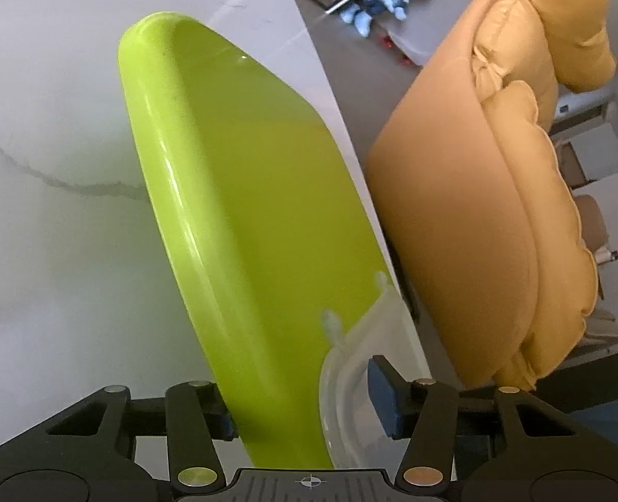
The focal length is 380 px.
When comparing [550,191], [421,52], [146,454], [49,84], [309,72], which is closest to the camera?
[146,454]

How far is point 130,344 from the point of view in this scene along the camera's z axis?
150 millimetres

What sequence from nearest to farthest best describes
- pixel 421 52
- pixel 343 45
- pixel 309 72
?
pixel 309 72 < pixel 343 45 < pixel 421 52

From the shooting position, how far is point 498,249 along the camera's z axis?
18.83 inches

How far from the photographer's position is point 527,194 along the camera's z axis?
0.457 metres

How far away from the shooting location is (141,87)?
106mm

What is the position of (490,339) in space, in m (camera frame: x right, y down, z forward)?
(0.269, 0.128, 0.512)

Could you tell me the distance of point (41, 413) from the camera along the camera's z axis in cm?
10.9

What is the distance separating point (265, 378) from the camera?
0.106 meters

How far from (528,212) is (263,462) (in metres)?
0.480

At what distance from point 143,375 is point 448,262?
1.639ft

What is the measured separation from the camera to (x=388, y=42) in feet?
7.650

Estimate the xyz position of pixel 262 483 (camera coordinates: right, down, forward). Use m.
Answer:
(-0.008, 0.041, 0.058)

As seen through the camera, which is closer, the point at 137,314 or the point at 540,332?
the point at 137,314

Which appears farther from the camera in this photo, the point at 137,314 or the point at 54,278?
the point at 137,314

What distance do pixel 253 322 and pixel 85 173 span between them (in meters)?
0.118

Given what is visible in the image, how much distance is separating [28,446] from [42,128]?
15.0 centimetres

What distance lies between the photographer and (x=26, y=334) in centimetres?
11.6

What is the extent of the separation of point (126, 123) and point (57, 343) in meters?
0.121

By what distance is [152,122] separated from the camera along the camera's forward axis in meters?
0.106

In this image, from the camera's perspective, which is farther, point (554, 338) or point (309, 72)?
point (554, 338)

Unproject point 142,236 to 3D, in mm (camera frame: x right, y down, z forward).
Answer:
(-80, -7, 171)

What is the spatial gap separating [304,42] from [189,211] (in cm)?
36.0
